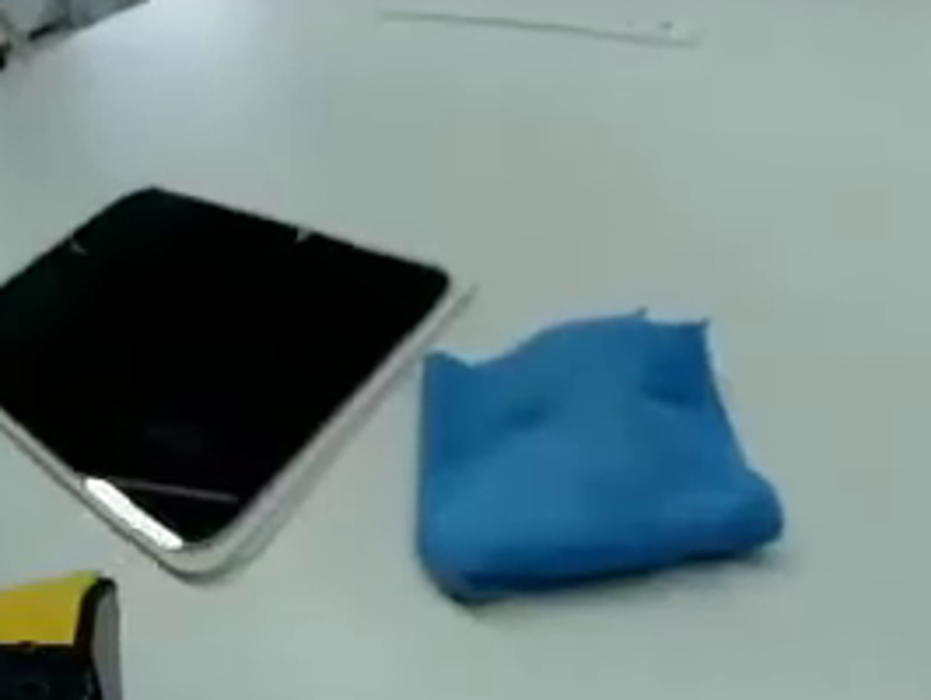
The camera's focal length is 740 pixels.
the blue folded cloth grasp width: 9.3 centimeters
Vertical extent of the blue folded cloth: 2.3 centimeters
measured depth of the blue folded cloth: 20.4 centimeters
